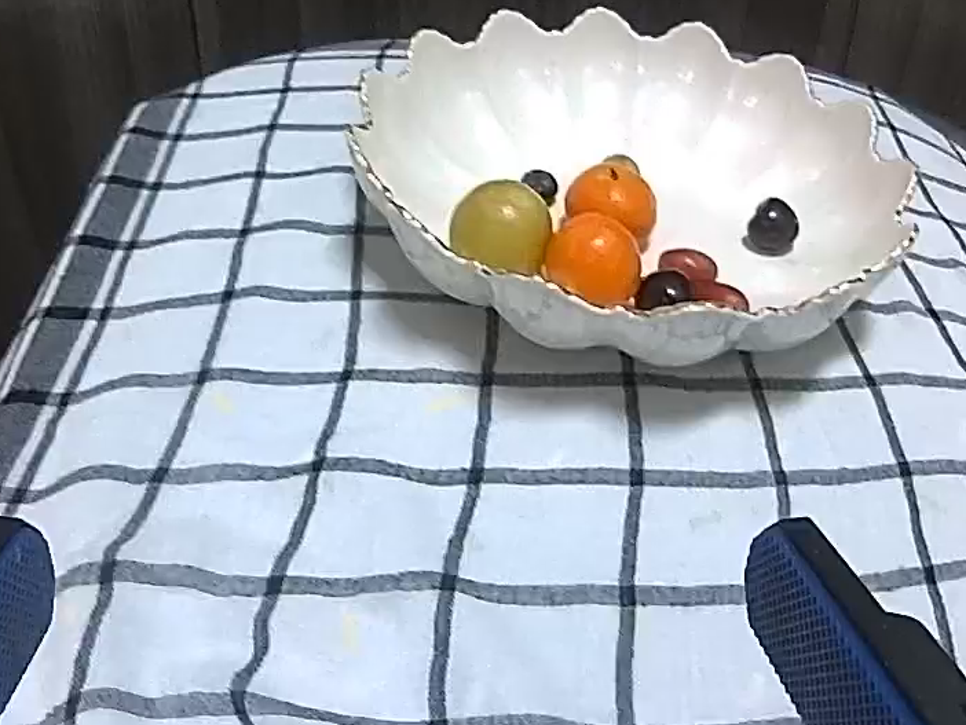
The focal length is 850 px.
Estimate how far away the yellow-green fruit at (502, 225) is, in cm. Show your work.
True size ≈ 4.5 cm
Edges: (451, 213), (550, 237)
Apparent size = √((550 - 451)² + (237 - 213)²) = 102 px
Depth = focal length · true size / apparent size = 850 · 4.5 / 102 = 37.5 cm
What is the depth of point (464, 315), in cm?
38.6
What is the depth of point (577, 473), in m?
0.31
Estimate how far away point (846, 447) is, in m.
0.32
